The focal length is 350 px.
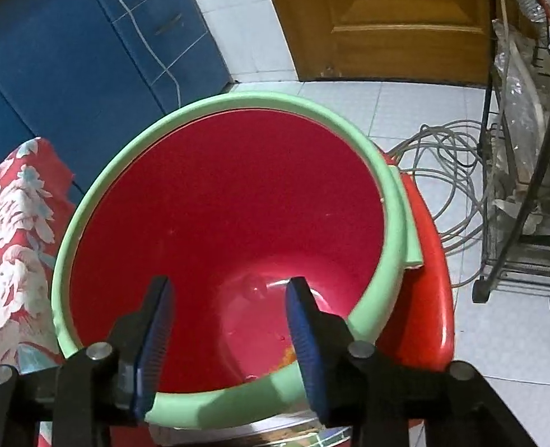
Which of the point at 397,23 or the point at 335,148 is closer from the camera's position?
the point at 335,148

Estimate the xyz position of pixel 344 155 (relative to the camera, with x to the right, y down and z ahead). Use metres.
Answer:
(0.052, -0.049, 0.245)

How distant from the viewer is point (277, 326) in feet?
1.30

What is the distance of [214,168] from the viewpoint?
1.034 ft

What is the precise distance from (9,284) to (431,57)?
3.786 ft

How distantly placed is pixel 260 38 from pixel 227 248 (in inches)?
39.54

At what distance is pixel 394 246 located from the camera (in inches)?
6.64

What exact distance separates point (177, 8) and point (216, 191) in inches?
38.29

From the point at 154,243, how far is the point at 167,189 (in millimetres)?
55

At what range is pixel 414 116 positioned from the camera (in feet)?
3.12

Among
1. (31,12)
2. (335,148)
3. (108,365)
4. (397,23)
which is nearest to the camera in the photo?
(108,365)

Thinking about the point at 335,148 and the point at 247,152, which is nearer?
the point at 335,148

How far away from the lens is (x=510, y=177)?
40.2 cm

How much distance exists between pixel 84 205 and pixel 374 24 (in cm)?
100.0

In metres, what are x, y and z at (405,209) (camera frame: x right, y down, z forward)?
(0.076, -0.007, 0.191)

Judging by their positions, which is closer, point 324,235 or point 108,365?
point 108,365

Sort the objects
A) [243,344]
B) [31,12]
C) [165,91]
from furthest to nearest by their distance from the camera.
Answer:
[165,91] > [31,12] > [243,344]

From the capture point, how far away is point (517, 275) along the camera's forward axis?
593 millimetres

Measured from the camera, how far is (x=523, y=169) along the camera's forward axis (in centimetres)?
36.8

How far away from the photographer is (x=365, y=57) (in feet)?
3.34

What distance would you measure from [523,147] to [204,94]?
107.3 cm

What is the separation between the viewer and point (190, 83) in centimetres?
110.9

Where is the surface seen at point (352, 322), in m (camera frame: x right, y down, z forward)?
(0.035, 0.044, 0.145)
